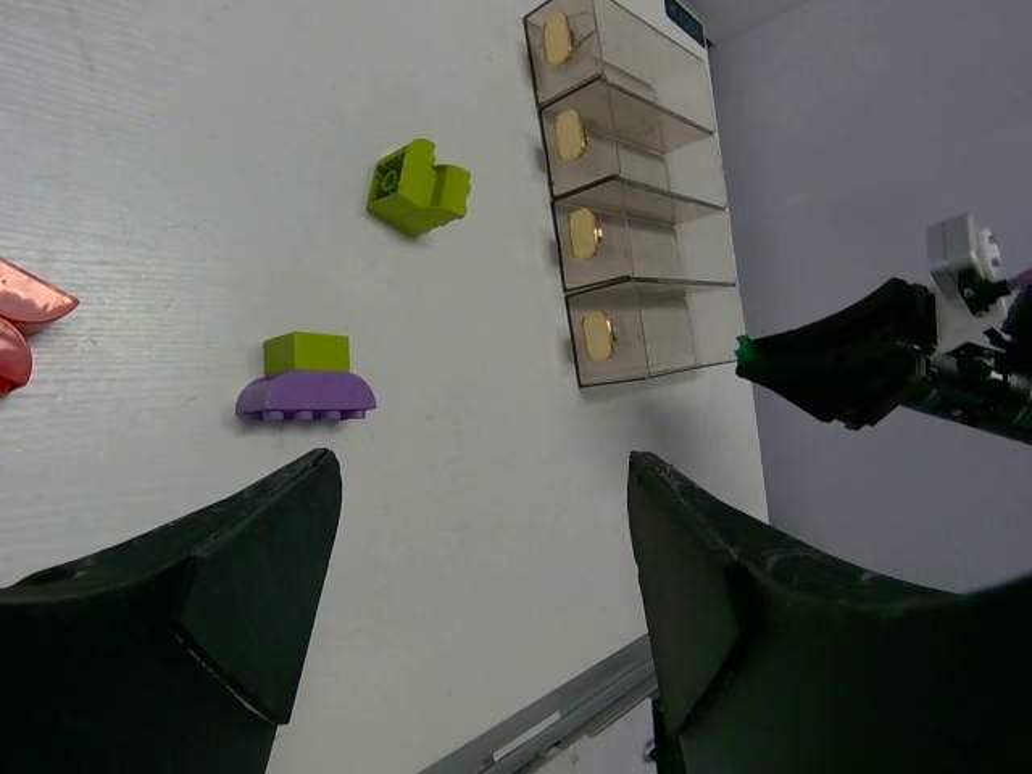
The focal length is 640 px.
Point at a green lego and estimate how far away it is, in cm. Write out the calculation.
Pixel: (416, 194)
Edge pixels: (377, 162), (464, 215)
Apparent span = sqrt((464 - 377)^2 + (215 - 162)^2) = 102 px
Real span ≈ 6.5 cm
Depth = focal length * real span / apparent span = 640 * 6.5 / 102 = 40.8 cm
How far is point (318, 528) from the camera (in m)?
0.13
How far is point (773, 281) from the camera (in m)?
0.85
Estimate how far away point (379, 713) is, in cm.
35.7
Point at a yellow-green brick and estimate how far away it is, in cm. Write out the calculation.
Pixel: (295, 350)
Edge pixels: (265, 355), (349, 350)
Apparent span = sqrt((349 - 265)^2 + (355 - 350)^2) = 84 px
Real span ≈ 4.2 cm
Depth = focal length * real span / apparent span = 640 * 4.2 / 84 = 32.0 cm
